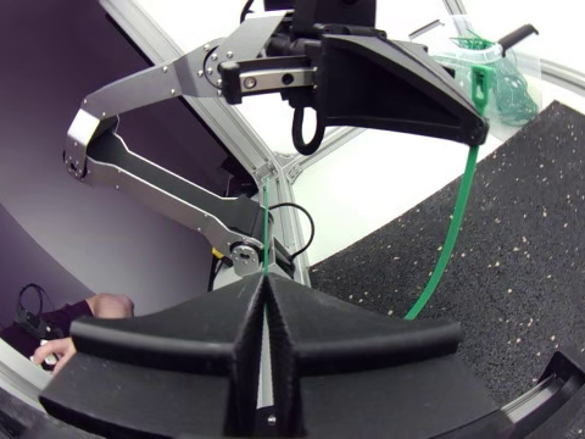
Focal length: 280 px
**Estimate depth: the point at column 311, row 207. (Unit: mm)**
591 mm

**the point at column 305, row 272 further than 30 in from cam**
No

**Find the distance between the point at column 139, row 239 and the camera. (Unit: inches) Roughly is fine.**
57 in

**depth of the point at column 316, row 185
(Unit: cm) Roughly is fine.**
64 cm

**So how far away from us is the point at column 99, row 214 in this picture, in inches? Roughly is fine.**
49 in

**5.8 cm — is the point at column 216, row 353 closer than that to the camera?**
Yes

